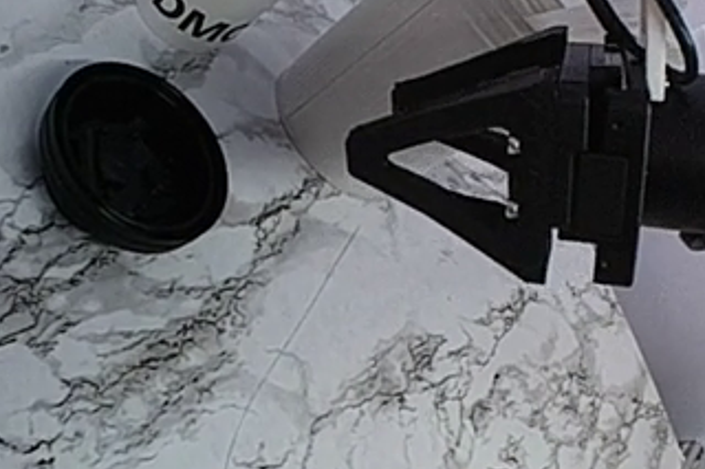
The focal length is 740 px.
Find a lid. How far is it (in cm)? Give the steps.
Pixel: (131, 157)
Edges: (51, 100), (215, 223)
Apparent span = √((215 − 51)² + (223 − 100)²) = 205 px
True span ≈ 8.9 cm
Depth = focal length × true span ÷ apparent span = 740 × 8.9 ÷ 205 = 32.1 cm
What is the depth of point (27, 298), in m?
0.285
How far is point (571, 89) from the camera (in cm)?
19.6
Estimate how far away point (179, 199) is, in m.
0.339
